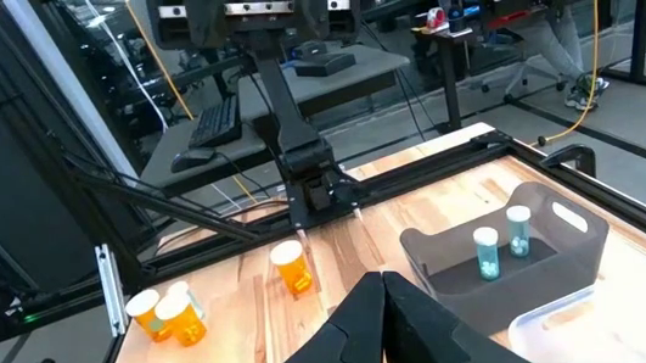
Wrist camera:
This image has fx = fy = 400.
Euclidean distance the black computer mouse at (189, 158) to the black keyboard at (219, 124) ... 203 mm
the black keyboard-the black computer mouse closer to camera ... the black computer mouse
